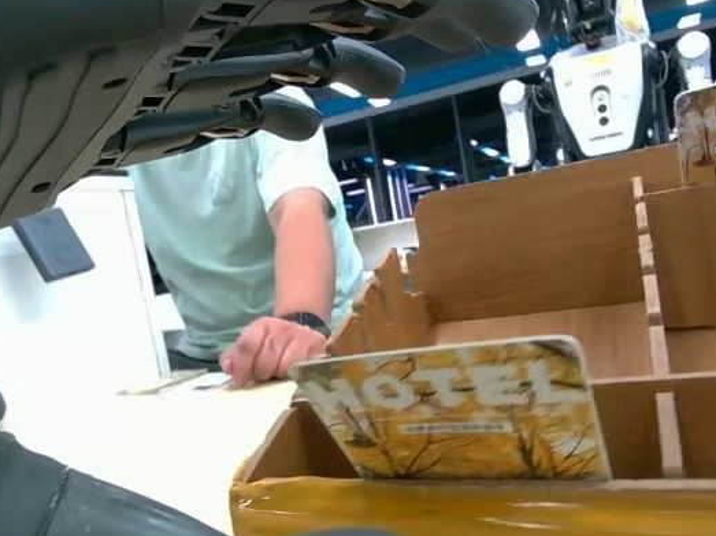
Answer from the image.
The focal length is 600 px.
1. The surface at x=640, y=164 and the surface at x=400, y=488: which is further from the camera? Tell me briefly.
Probably the surface at x=640, y=164.
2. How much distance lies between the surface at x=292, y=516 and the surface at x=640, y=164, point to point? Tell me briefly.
~19.8 cm
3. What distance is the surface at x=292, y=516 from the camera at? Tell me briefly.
13.6 cm, roughly.
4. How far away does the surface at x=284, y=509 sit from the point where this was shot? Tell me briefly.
Roughly 13.7 cm from the viewpoint.
